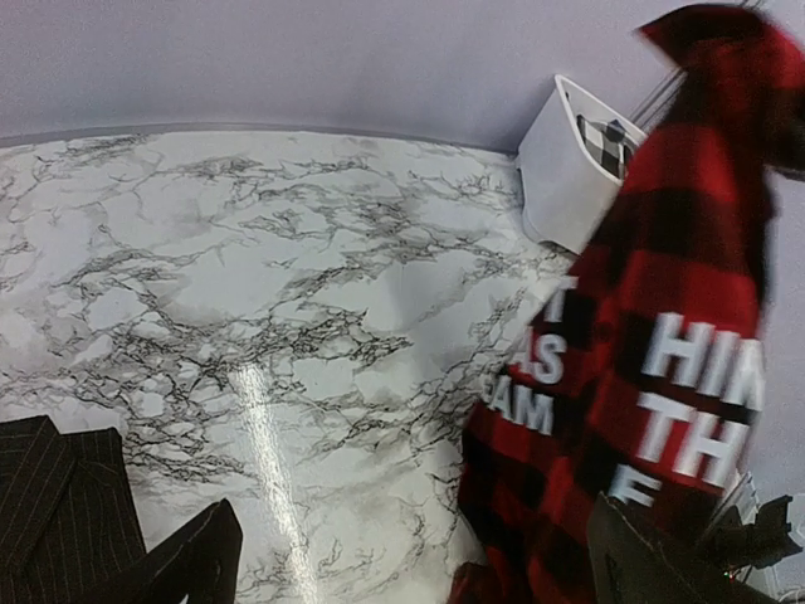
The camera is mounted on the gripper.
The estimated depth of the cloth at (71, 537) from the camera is 20 centimeters.
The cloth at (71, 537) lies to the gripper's left.
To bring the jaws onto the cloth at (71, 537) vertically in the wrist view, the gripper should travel 14 centimeters down.
